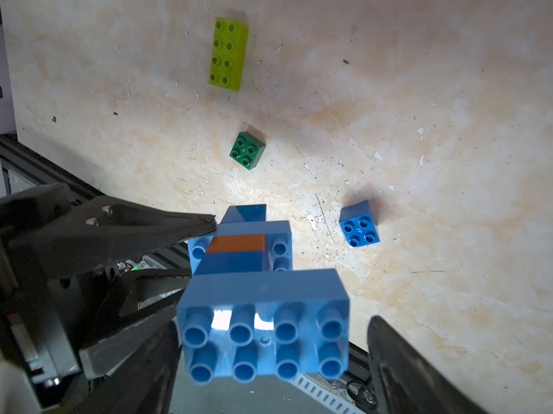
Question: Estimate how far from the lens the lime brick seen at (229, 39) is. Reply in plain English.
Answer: From the lens, the lime brick seen at (229, 39) is about 25.0 centimetres away.

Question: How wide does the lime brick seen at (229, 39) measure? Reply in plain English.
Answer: The width across the lime brick seen at (229, 39) works out to 3.6 centimetres.

